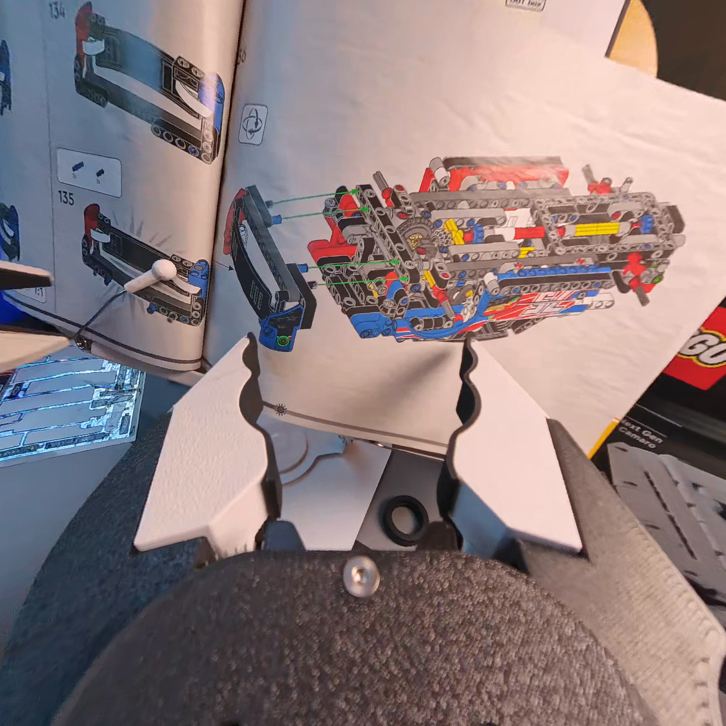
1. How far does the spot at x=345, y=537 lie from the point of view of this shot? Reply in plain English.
As far as I can tell, the spot at x=345, y=537 is 10.9 in from the camera.
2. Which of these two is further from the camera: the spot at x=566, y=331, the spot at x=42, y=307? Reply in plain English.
Comparing the spot at x=42, y=307 and the spot at x=566, y=331, the more distant object is the spot at x=42, y=307.
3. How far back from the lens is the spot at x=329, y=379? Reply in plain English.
The spot at x=329, y=379 lies at roughly 6.4 in from the camera.
